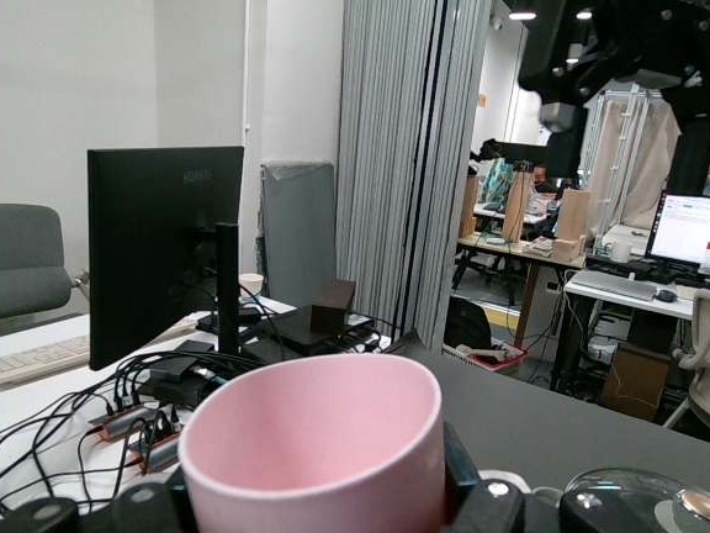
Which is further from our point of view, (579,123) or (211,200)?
(211,200)

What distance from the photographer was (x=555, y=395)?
41.20 inches

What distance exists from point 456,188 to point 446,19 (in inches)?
50.40

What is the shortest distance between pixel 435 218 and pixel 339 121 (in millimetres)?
777

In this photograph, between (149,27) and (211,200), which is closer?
(211,200)

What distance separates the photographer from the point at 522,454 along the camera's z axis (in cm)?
82.4

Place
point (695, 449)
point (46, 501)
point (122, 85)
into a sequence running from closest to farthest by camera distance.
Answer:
point (46, 501), point (695, 449), point (122, 85)

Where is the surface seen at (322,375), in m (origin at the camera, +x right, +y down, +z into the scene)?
(-0.012, 0.039, 0.172)

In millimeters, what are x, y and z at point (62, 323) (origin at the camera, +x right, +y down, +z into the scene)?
(-730, 143, 1194)

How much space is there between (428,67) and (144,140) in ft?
6.21

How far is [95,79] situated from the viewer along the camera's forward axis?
2.21 m

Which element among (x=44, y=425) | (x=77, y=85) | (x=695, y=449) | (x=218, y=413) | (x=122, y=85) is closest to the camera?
(x=218, y=413)

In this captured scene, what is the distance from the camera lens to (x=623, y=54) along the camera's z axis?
0.944ft

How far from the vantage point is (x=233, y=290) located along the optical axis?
3.065ft

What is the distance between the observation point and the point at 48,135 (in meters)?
2.09

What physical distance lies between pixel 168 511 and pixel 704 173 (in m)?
0.37

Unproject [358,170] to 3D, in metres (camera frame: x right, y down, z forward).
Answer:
(0.017, -0.508, 2.568)

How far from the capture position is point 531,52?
30.3 cm

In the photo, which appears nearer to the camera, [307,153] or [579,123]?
[579,123]

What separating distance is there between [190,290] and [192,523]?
2.804ft

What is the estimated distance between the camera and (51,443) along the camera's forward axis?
0.76m

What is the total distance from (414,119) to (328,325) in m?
1.51

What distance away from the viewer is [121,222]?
693 millimetres
